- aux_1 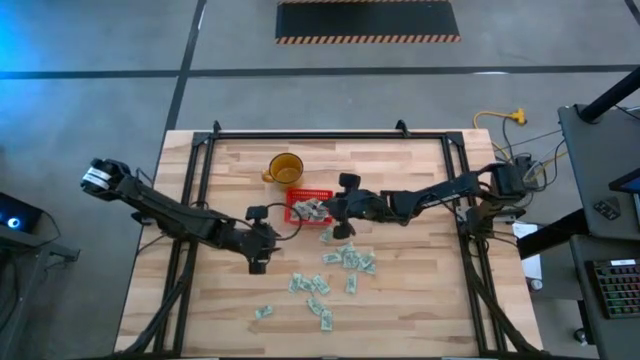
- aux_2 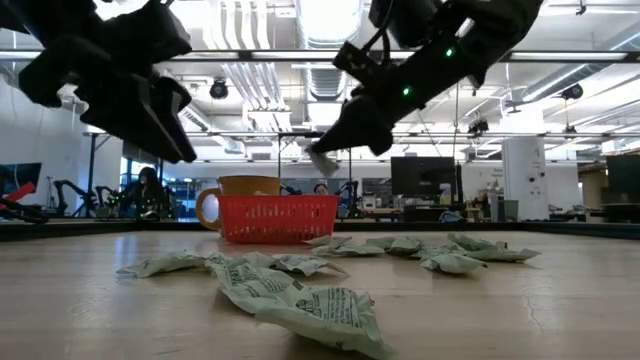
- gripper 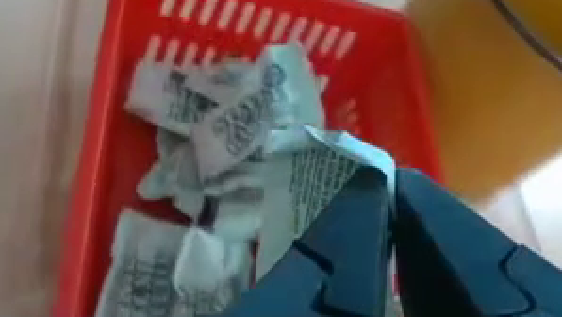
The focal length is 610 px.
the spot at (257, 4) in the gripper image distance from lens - 0.22 metres.
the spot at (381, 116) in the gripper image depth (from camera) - 0.23 metres.
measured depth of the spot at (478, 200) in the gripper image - 0.28 metres.
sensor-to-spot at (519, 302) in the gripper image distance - 0.06 metres.
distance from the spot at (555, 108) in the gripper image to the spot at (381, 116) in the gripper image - 0.06 metres.
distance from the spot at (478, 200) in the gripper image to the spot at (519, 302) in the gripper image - 0.23 metres.
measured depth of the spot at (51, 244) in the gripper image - 0.20 metres.
